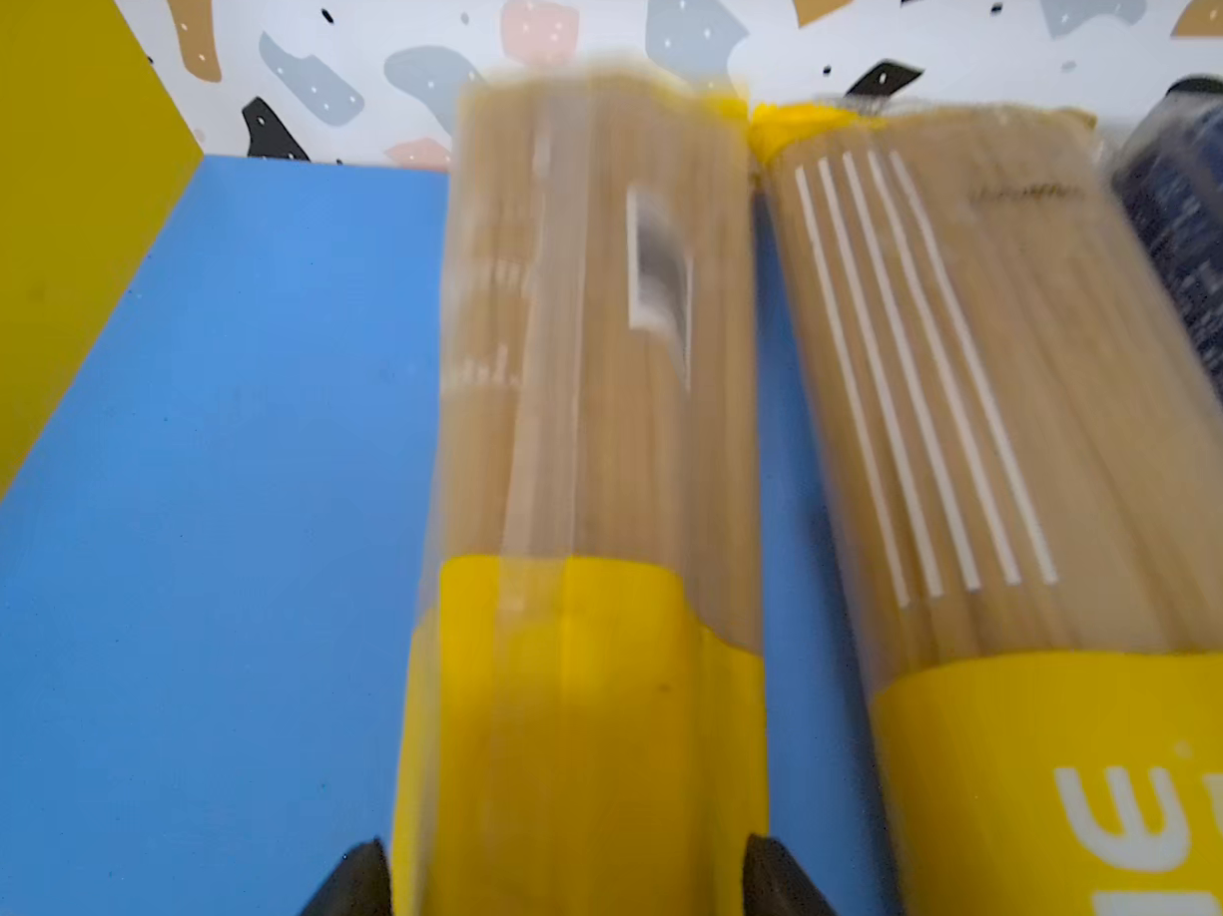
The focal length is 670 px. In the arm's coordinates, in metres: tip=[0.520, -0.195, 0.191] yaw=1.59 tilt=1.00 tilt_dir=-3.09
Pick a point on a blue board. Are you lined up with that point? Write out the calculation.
Blue board: pixel (117, 774)
Where the gripper would land, going straight down: (567, 894)
Error right in the image ≈ -0.095 m
Error up in the image ≈ 0.022 m
Image right, in the arm's axes = (cos(yaw), sin(yaw)) = (cos(1.59), sin(1.59)) = (-0.019, 1.000)
Image up, in the arm's axes = (-sin(yaw), cos(yaw)) = (-1.000, -0.019)
Move = error right × image right + error up × image up = -0.095 × (-0.019, 1.000) + 0.022 × (-1.000, -0.019) = (-0.020, -0.095) m
Target = tip + move = (0.520, -0.195) + (-0.020, -0.095) = (0.500, -0.290) m
Length of the move = √((-0.020)² + (-0.095)²) = 0.097 m
Lined up (within 0.02 m)? 0.097 ≥ 0.02, so no
